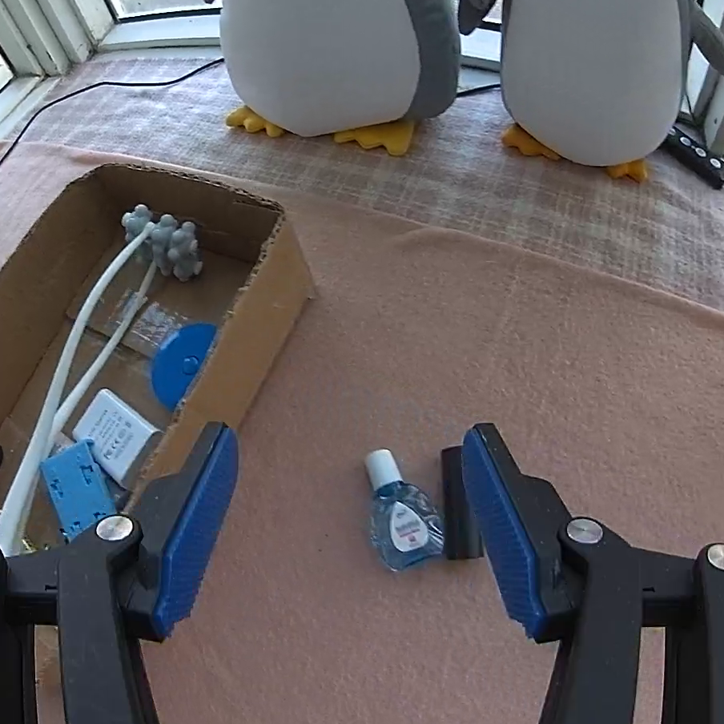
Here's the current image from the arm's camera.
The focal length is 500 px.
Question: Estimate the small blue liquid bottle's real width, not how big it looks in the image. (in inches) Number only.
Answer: 1.0

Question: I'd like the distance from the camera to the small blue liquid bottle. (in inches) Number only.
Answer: 7.7

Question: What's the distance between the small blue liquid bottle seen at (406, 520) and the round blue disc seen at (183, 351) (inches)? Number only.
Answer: 5.5

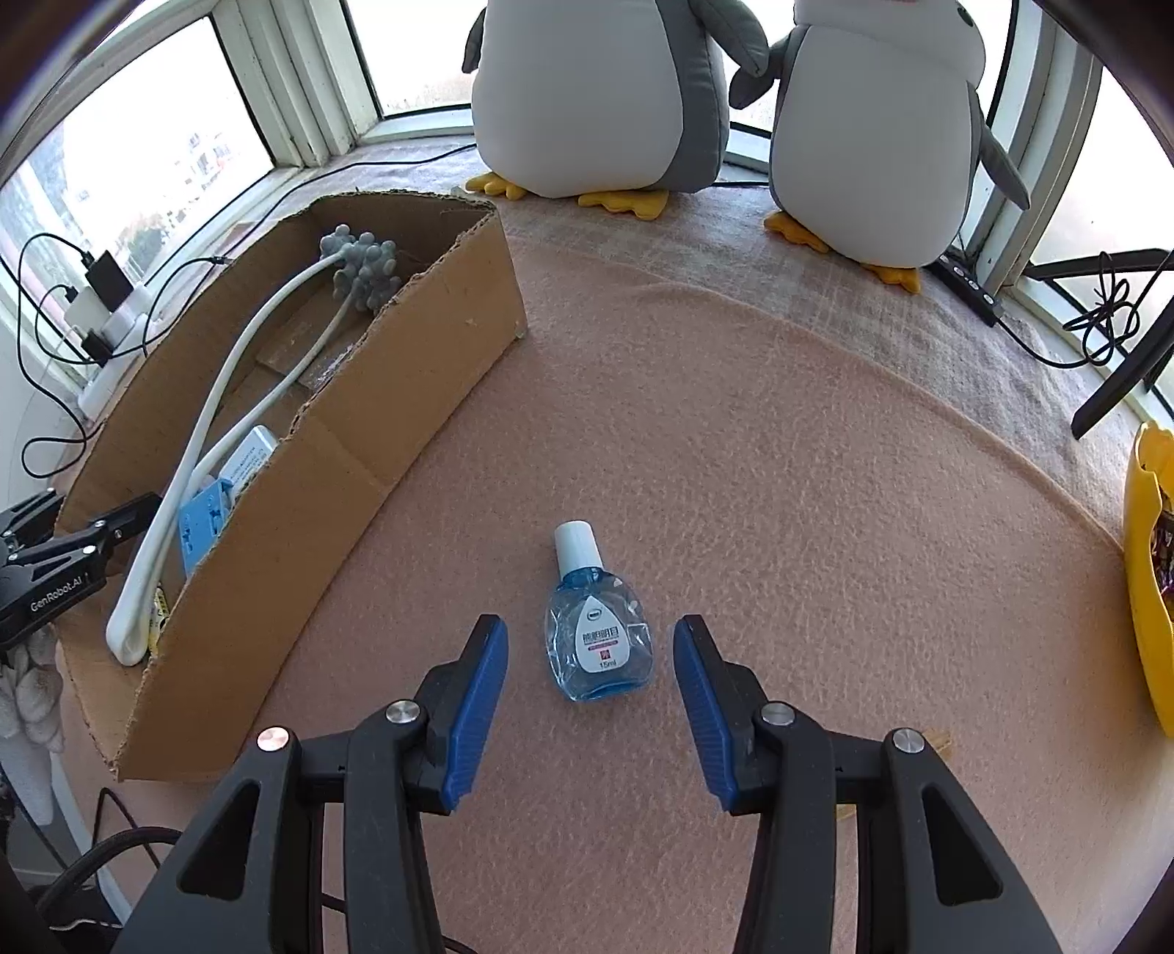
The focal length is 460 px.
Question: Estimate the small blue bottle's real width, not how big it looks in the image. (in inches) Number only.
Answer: 1.1

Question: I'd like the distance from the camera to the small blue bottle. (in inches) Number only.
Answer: 5.0

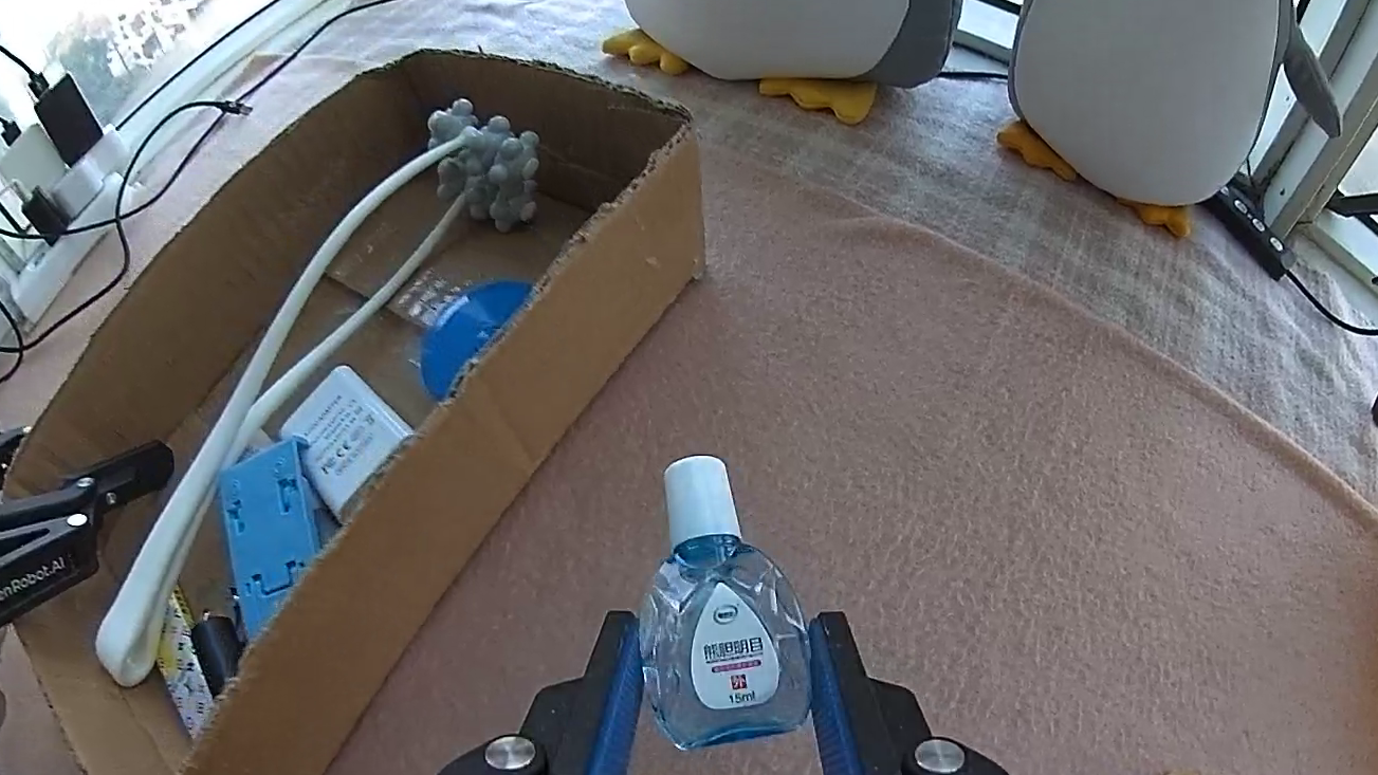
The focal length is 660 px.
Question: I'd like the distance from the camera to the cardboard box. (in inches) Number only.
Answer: 6.4

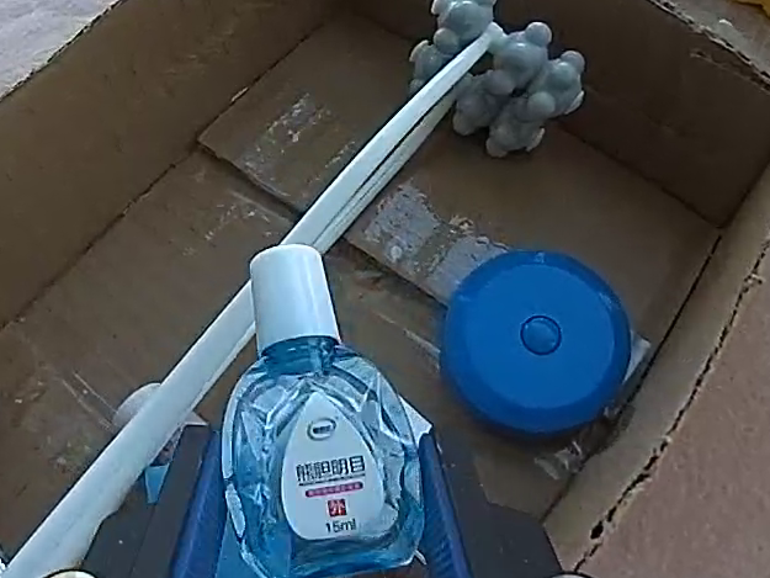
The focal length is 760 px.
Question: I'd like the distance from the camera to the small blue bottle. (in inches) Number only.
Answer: 4.5

